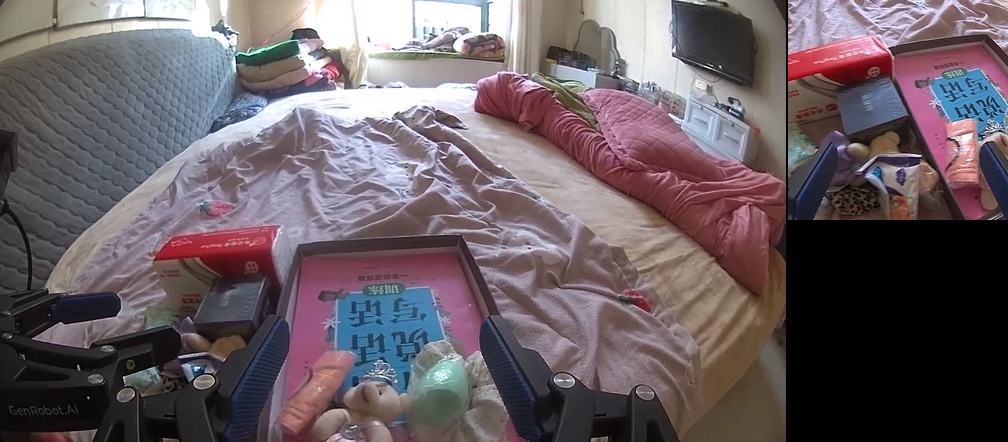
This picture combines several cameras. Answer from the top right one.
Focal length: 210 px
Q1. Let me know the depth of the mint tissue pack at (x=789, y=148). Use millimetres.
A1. About 223 mm.

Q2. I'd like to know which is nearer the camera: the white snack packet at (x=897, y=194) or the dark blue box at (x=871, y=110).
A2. The white snack packet.

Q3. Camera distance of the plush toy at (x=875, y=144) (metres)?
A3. About 0.233 m.

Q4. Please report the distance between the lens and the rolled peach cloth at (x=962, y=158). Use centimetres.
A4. About 24.0 cm.

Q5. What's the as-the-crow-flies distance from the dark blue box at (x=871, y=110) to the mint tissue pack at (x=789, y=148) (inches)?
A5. About 4.6 in.

